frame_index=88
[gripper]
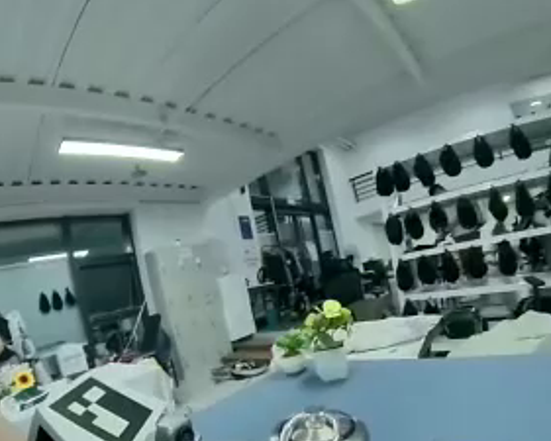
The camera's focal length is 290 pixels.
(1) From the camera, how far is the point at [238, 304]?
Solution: Approximately 14.8ft.
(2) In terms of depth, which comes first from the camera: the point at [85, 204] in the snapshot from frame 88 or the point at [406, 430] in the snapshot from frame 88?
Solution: The point at [406, 430] in the snapshot from frame 88.
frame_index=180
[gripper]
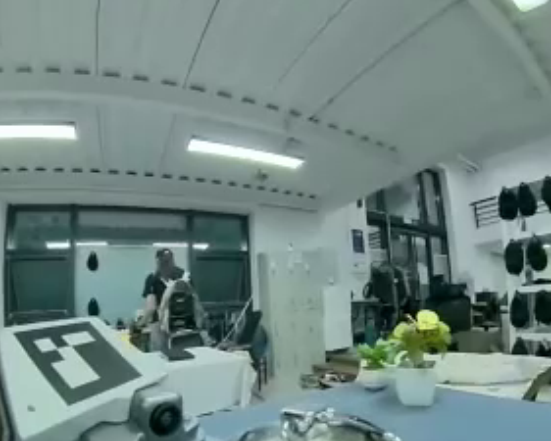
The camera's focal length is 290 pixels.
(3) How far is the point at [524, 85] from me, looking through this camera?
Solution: Approximately 7.3ft.
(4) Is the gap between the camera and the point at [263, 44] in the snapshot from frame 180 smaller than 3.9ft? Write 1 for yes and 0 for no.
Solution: 0
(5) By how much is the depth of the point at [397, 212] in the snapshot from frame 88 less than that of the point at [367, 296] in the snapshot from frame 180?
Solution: 9.0ft.
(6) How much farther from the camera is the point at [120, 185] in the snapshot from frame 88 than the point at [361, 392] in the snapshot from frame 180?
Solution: 12.1ft.
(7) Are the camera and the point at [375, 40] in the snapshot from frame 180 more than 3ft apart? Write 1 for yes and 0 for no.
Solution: 1
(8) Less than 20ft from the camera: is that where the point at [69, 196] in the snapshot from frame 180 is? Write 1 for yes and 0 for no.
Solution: 1
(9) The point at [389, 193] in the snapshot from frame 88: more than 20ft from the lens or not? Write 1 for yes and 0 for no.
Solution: 0
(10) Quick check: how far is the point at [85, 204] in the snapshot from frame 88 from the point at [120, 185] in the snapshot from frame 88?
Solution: Approximately 1.9ft.
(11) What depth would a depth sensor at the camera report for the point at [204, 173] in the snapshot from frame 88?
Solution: Approximately 15.0ft.
